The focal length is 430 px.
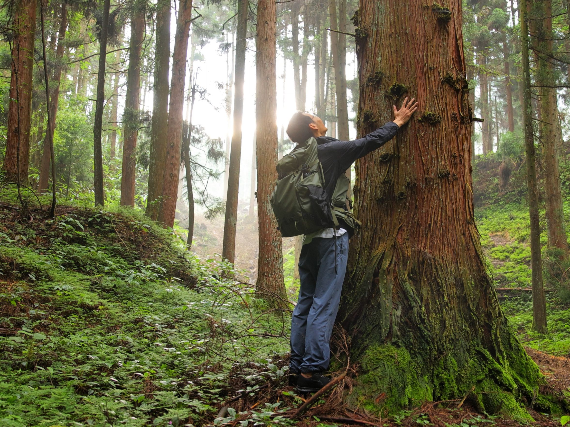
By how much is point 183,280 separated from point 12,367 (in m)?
5.02

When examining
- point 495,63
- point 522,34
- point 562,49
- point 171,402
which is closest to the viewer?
point 171,402

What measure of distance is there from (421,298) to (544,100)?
37.2 ft

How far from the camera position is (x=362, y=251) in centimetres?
373

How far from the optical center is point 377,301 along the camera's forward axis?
11.2 feet

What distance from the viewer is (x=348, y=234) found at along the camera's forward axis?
3.67m

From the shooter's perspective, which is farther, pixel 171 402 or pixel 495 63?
pixel 495 63

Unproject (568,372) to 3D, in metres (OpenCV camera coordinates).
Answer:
(3.68, 2.06, 5.50)

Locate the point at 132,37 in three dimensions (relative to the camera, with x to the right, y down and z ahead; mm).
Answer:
(-4764, -5501, 13863)

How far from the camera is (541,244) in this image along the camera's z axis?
1482cm

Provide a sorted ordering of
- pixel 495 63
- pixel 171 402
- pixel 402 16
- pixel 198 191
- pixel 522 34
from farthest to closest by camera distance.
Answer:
1. pixel 495 63
2. pixel 198 191
3. pixel 522 34
4. pixel 402 16
5. pixel 171 402

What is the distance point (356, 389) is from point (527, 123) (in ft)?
25.2

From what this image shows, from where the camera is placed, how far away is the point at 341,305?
3.69m

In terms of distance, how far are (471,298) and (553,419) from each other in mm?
978

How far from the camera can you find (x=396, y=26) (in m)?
3.75

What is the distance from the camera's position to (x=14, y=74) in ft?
32.8

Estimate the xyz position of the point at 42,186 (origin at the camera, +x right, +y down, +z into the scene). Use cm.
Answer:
(-814, -91, 1479)

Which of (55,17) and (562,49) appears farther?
(562,49)

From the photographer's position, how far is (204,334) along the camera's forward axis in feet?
16.8

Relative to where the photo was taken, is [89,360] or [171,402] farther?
[89,360]

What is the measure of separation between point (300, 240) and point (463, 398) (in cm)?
1553

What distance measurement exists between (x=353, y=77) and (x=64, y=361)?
2727cm

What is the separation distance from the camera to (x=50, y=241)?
7581 mm
